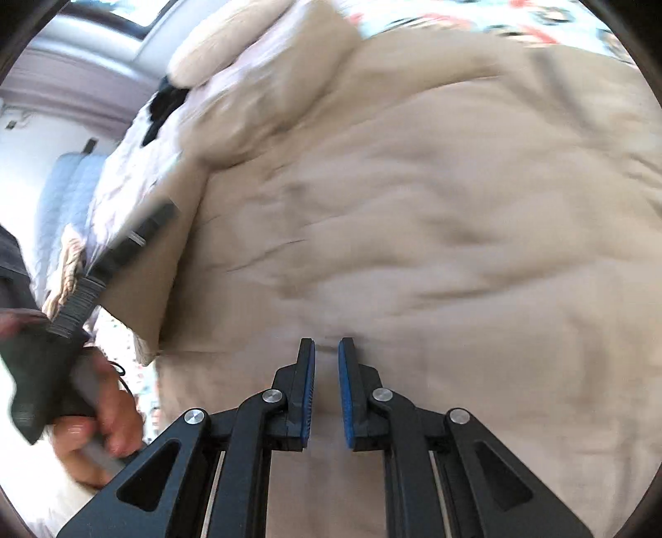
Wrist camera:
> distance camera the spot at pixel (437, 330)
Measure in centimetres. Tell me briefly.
Somewhere near 9.8 cm.
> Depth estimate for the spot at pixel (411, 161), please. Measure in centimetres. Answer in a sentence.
That's 11.7 cm.
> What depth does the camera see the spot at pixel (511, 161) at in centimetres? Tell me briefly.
Somewhere near 9.1 cm.
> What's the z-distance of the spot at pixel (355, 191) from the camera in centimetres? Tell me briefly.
Roughly 13.1 cm from the viewpoint.
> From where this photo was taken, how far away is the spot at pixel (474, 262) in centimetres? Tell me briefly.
9.4 cm.
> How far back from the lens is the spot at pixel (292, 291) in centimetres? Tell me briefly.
Close to 14.7 cm.
